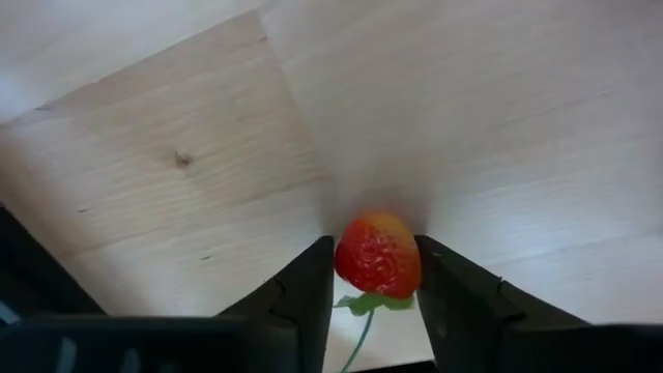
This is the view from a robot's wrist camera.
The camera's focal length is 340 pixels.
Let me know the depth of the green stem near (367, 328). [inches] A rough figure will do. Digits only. 5
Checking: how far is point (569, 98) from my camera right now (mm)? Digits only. 83
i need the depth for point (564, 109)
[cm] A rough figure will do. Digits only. 8
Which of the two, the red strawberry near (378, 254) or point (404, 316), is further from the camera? point (404, 316)
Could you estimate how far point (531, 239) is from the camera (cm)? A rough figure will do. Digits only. 10
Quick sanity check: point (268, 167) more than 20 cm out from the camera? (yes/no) No.
